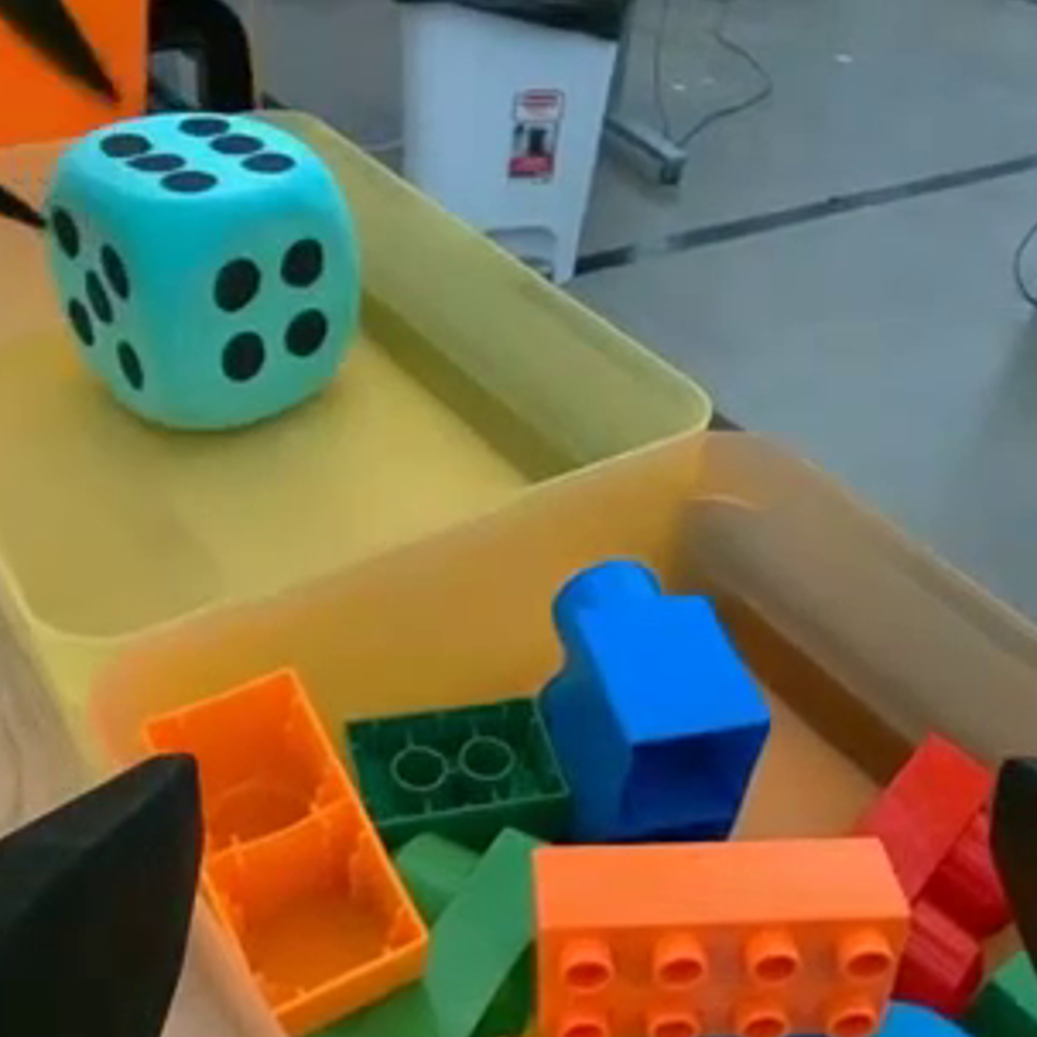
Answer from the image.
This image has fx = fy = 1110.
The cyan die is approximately 10 cm in width.
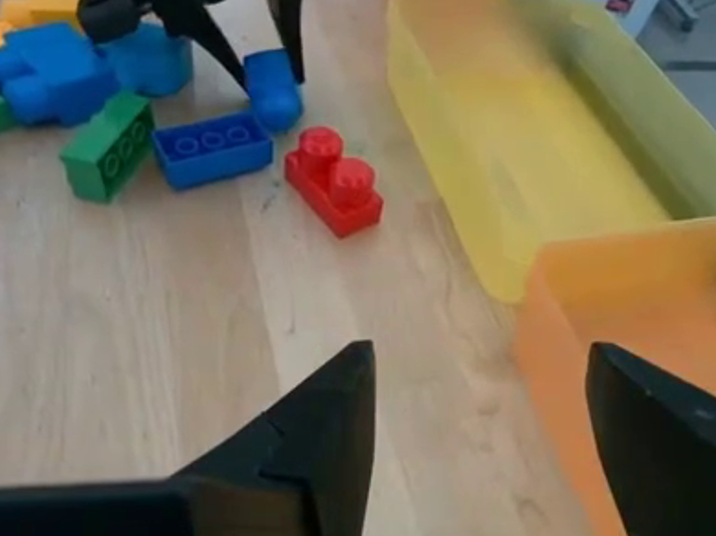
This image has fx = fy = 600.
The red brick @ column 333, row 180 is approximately 4 cm in width.
